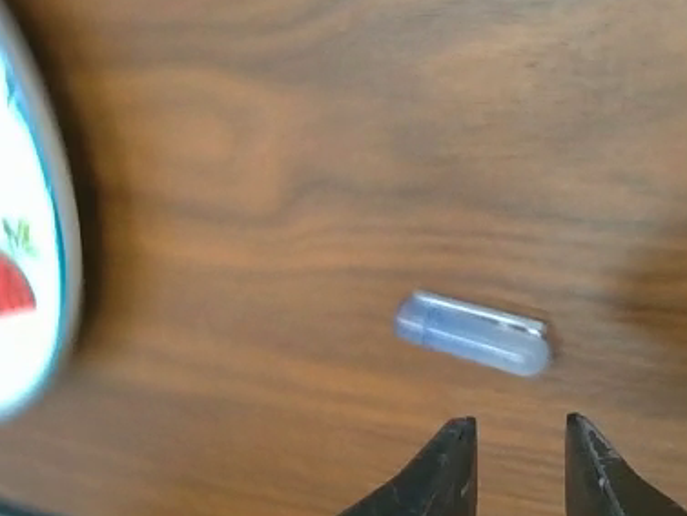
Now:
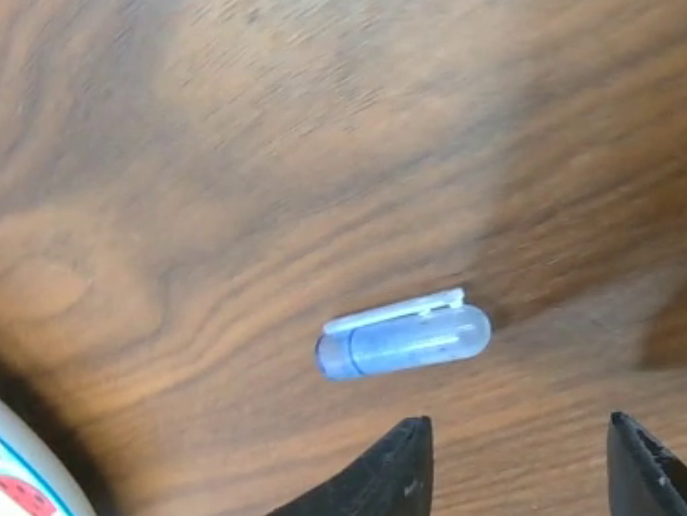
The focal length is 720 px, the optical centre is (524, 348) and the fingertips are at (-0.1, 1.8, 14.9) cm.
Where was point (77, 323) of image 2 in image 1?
[194, 176]
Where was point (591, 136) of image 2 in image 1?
out of view
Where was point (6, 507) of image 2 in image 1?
out of view
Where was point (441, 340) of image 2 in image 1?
[505, 351]
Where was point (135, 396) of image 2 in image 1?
[191, 256]
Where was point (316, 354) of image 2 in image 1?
[395, 309]
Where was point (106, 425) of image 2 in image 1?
[145, 265]
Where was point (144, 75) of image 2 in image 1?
[420, 49]
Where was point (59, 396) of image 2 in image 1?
[120, 220]
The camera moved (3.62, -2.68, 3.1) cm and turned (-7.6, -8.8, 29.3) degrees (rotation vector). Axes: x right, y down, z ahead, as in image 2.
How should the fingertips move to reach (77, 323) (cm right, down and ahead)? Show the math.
Match in image 1: (194, 176)
Lens distortion: small
Corrected for the turn = (194, 176) rotated by (7.6, 8.8, -29.3) degrees = (247, 242)
Shift in x = 247 − 77 = 170 px
Pixels from centre = 247 − 524 = -277 px
Depth = (focal length × move right − pixels from centre × move ahead) ÷ shift = (720 × 3.62 − (-277) × 3.1) ÷ 170 = (2606.4 − (-858.7)) ÷ 170 = 3465.1 ÷ 170 = 20.4 cm
Right of the camera ≈ -12.9 cm
Down from the camera ≈ -0.7 cm
Offset = (right, down, depth) − fingertips = (-12.9, -0.7, 20.4) − (-0.1, 1.8, 14.9) = (-12.8, -2.5, 5.5) cm
Between the fingers? no
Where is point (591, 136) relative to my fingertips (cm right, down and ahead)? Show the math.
Match in image 1: out of view, so can't triangulate
Estimated depth ≈ 12.8 cm
Right of the camera = (x − centre x) × depth ÷ focal length = (591 − 524) × 12.8 ÷ 720 = 1.2 cm
Down from the camera = (y − centre y) × depth ÷ focal length = (136 − 348) × 12.8 ÷ 720 = -3.8 cm
Offset = (right, down, depth) − fingertips = (1.2, -3.8, 12.8) − (-0.1, 1.8, 14.9) = (1.3, -5.6, -2.1) cm
Between the fingers? no
